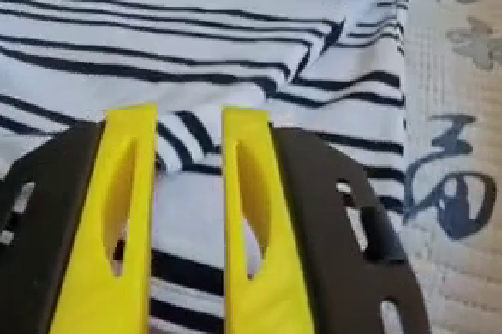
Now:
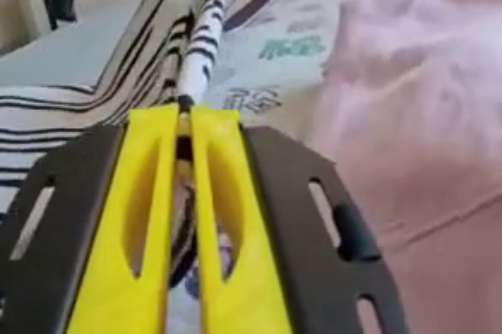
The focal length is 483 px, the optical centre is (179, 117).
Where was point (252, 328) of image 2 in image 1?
moved
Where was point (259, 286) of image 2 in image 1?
moved
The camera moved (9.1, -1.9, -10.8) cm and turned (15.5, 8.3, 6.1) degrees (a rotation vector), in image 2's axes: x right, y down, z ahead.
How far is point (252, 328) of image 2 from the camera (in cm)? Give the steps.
In image 1: it moved, so can't triangulate
Depth by eye: about 6.8 cm
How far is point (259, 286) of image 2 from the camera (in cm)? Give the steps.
In image 1: it moved, so can't triangulate
Depth by eye: about 7.4 cm
